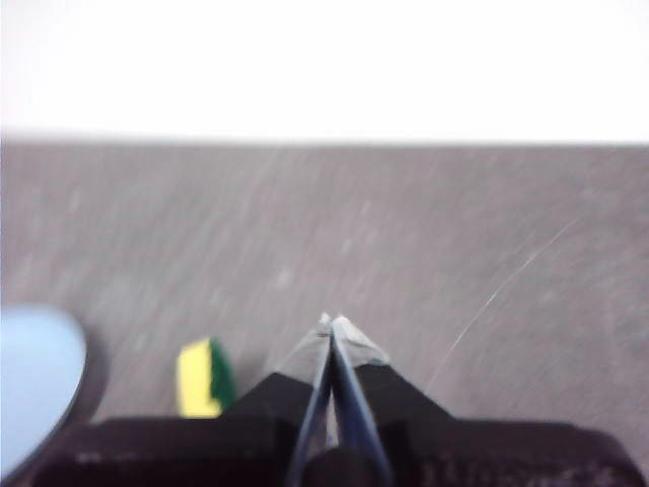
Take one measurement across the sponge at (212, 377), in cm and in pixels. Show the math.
Physical size ≈ 4.1 cm
Edge pixels: (177, 379), (232, 377)
Apparent size = √((232 - 177)² + (379 - 377)²) = 55 px
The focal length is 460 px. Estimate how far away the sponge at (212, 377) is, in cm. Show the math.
Distance from the camera = focal length · physical size / apparent size = 460 · 4.1 / 55 = 34.3 cm
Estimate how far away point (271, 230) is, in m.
0.587
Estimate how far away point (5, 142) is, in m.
0.859
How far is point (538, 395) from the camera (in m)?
0.377
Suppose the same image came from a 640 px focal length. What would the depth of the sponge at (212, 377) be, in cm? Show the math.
Distance from the camera = focal length · physical size / apparent size = 640 · 4.1 / 55 = 47.7 cm
